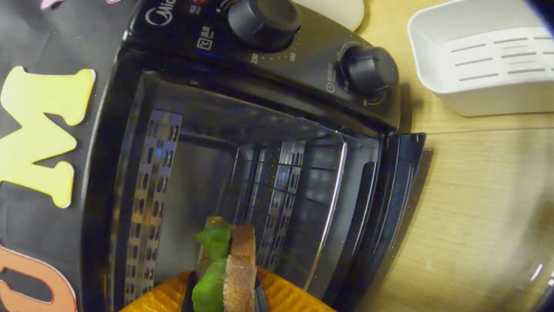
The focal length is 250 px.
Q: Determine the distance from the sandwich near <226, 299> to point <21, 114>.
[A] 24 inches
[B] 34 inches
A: [A] 24 inches
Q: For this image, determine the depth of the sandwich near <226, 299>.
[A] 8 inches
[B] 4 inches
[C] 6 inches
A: [B] 4 inches
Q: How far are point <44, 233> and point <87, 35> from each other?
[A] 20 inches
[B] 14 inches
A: [A] 20 inches
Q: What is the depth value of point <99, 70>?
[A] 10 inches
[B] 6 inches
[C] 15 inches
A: [C] 15 inches
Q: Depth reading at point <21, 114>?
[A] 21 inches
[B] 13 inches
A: [B] 13 inches
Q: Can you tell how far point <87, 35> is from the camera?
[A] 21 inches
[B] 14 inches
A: [B] 14 inches
